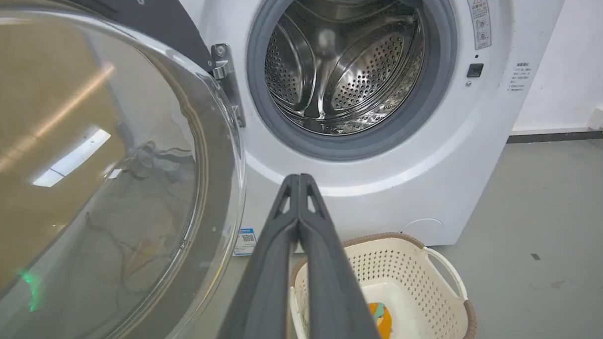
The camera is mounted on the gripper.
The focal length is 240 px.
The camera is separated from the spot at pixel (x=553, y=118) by 38.0 inches.
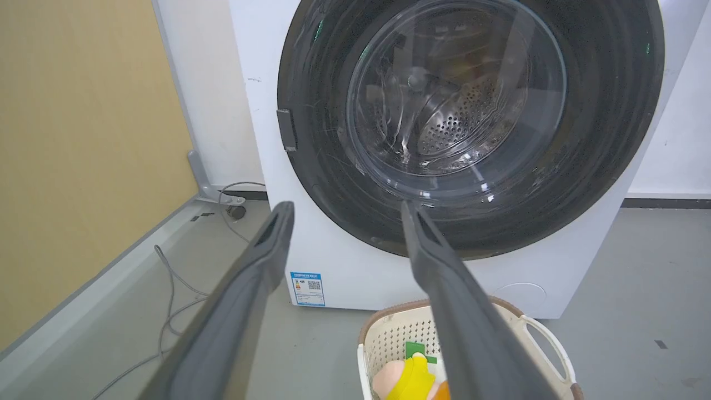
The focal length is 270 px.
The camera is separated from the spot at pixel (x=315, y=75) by 14.6 inches.
